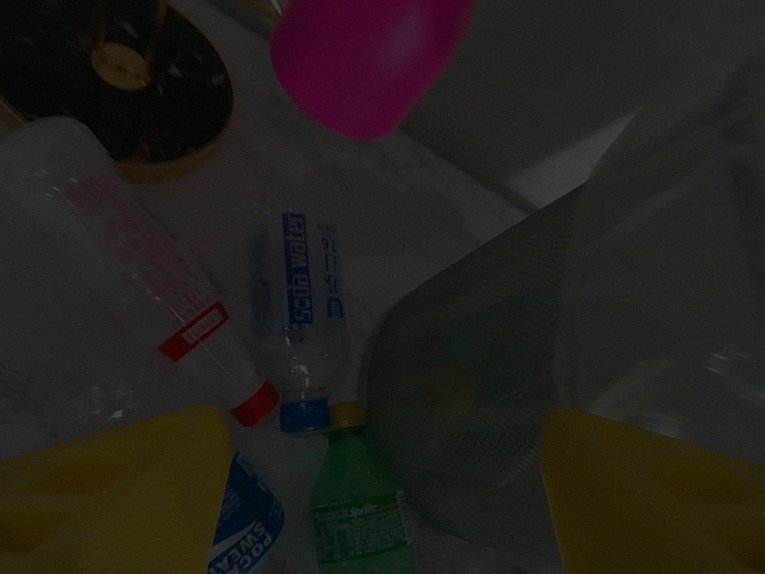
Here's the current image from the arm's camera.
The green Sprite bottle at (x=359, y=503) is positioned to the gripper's left.
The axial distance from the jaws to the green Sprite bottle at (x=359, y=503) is 11.1 cm.
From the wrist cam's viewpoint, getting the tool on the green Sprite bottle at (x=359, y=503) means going down.
